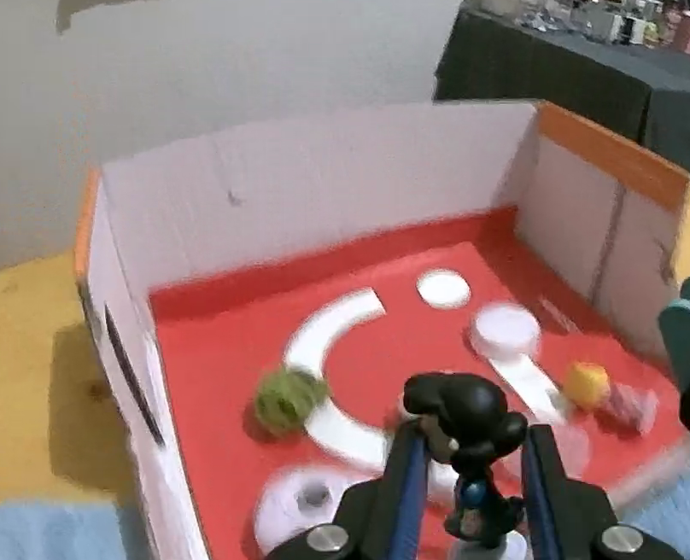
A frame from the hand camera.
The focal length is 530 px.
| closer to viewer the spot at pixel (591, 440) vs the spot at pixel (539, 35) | the spot at pixel (591, 440) |
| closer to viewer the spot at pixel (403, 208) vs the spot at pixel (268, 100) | the spot at pixel (403, 208) |
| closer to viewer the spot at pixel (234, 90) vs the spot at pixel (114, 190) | the spot at pixel (114, 190) |
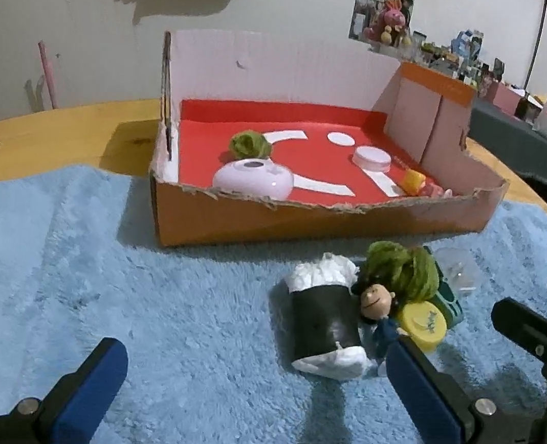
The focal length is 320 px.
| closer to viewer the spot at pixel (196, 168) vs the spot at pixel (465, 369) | the spot at pixel (465, 369) |
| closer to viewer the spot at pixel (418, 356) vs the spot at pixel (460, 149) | the spot at pixel (418, 356) |
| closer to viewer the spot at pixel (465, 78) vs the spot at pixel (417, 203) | the spot at pixel (417, 203) |
